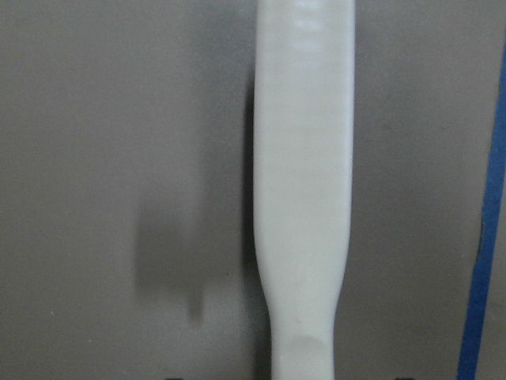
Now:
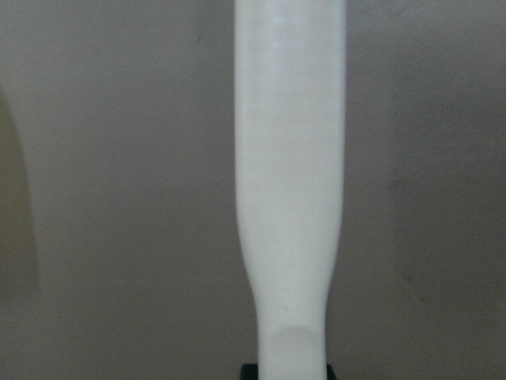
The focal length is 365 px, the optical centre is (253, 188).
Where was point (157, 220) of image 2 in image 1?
out of view
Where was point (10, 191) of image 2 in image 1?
out of view
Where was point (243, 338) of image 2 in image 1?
out of view
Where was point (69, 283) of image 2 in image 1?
out of view
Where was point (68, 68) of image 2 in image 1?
out of view
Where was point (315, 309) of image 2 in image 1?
moved
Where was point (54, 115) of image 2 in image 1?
out of view
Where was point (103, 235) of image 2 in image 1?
out of view
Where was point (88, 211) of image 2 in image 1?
out of view
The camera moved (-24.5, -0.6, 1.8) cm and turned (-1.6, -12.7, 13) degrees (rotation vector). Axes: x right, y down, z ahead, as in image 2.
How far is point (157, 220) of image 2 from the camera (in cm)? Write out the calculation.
Match in image 1: out of view, so can't triangulate
Depth ≈ 25.8 cm
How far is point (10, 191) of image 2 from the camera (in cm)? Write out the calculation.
Match in image 1: out of view, so can't triangulate
Depth ≈ 28.3 cm
